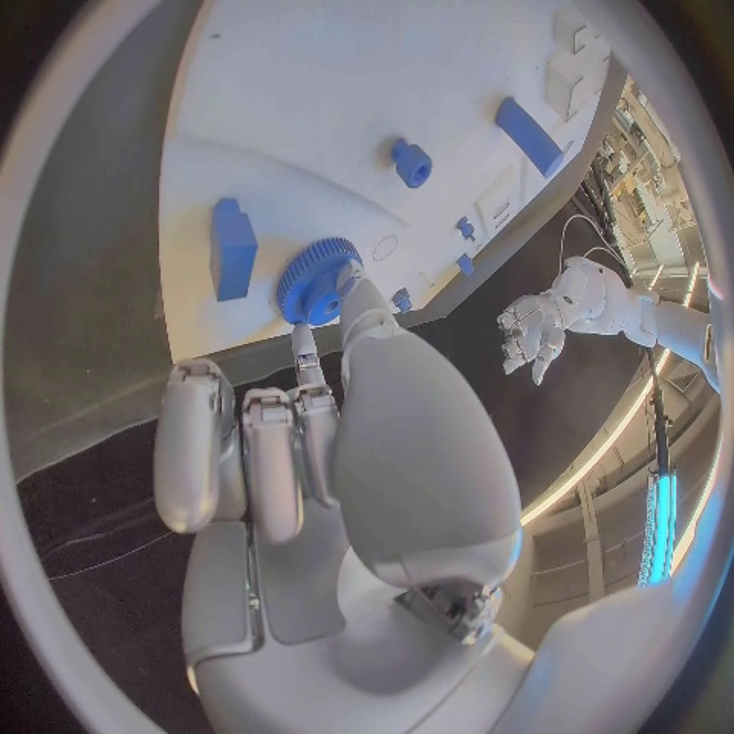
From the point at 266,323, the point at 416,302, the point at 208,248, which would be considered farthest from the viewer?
the point at 416,302

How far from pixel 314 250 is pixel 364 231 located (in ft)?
0.127

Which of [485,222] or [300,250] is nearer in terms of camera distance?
[300,250]

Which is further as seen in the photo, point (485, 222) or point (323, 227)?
point (485, 222)

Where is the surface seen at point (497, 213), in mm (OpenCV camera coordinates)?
(164, -147, 189)

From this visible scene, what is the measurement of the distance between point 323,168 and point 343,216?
0.109 ft

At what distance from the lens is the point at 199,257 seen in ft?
0.233

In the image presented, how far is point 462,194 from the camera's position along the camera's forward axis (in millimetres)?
143

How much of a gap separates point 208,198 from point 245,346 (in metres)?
0.118

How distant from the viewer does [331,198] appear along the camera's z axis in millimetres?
90

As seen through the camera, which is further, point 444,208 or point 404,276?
point 404,276

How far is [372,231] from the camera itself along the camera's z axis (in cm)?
13.0

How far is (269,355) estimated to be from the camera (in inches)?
7.91

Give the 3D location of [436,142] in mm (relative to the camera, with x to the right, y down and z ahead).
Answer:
(43, -101, 85)

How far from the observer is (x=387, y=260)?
0.175 meters

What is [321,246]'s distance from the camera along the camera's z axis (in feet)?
0.357

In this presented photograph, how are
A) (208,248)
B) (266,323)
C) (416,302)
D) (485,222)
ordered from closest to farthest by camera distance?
(208,248) < (266,323) < (485,222) < (416,302)

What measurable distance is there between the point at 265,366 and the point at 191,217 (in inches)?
6.64

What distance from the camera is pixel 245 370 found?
0.640 ft

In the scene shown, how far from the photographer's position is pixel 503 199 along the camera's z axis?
0.167 m

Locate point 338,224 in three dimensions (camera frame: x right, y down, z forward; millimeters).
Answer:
(-13, -66, 108)

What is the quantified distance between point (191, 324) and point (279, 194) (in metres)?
0.080

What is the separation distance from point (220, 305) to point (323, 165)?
8.3cm
